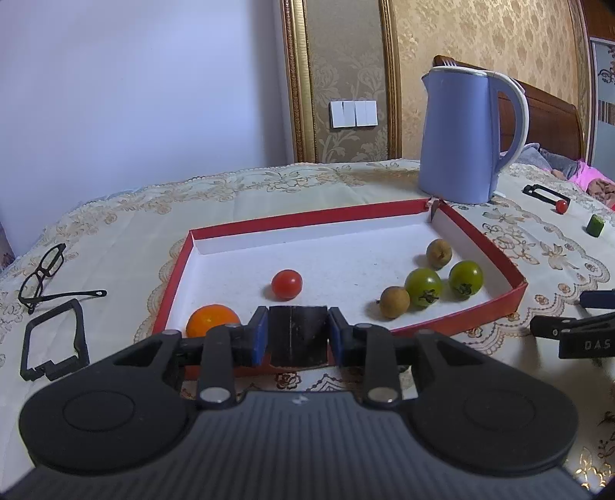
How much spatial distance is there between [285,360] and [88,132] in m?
0.987

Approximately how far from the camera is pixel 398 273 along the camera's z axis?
27.5 cm

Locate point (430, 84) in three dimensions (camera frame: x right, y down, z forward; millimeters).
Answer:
(222, -272, 399)

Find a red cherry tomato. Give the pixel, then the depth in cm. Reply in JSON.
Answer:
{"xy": [286, 284], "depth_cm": 24.5}

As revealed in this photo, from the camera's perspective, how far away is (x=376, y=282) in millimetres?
267

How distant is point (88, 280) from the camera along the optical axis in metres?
0.301

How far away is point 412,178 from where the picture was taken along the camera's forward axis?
21.11 inches

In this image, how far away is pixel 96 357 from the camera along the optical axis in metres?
0.196

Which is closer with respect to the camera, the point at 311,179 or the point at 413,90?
the point at 311,179

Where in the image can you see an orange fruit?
(213, 319)

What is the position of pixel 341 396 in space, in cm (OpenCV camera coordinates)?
(1.0, 3.6, 6.1)

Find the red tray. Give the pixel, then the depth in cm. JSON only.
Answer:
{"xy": [307, 221], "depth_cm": 33.5}

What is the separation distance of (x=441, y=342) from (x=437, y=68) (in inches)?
18.20

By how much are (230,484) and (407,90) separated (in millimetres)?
1163

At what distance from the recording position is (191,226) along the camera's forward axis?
1.345ft

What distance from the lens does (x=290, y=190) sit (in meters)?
0.504

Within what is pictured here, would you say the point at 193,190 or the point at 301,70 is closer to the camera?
the point at 193,190

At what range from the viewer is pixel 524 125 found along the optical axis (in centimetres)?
31.9

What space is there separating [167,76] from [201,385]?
94.6 centimetres

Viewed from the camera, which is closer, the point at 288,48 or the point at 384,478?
the point at 384,478
